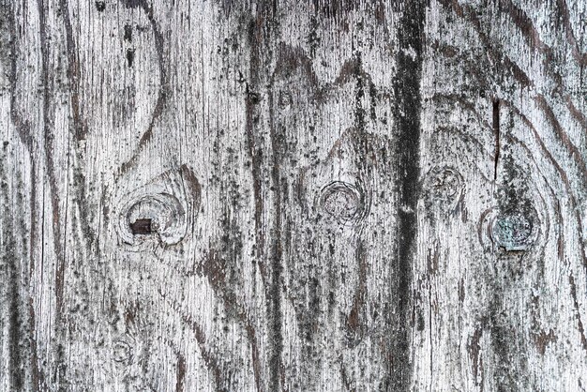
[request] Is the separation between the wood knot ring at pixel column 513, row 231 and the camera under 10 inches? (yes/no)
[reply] no
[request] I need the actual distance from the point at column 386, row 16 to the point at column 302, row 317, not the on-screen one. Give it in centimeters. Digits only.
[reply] 15.9
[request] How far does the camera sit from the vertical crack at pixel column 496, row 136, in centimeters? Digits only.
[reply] 46.2
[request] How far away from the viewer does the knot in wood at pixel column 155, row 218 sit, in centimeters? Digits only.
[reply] 46.2
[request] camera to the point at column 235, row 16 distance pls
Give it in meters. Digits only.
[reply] 0.464
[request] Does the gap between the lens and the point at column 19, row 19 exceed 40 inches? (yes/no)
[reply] no
